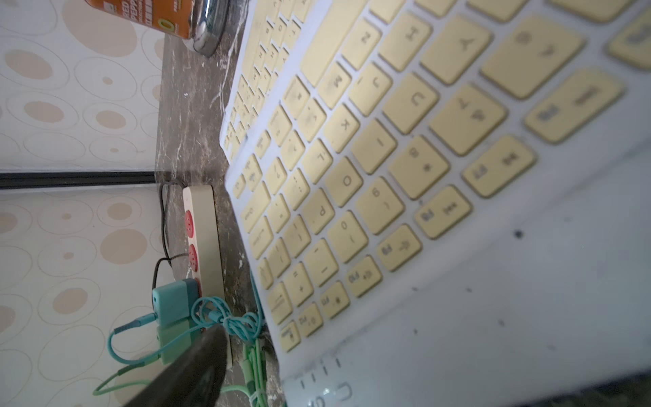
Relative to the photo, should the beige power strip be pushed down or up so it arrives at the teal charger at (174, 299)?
Down

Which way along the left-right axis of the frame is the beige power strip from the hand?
Left

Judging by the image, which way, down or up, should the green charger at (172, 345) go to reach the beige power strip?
Up

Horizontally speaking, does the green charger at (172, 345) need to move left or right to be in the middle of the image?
Right

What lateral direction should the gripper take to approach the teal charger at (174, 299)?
Left

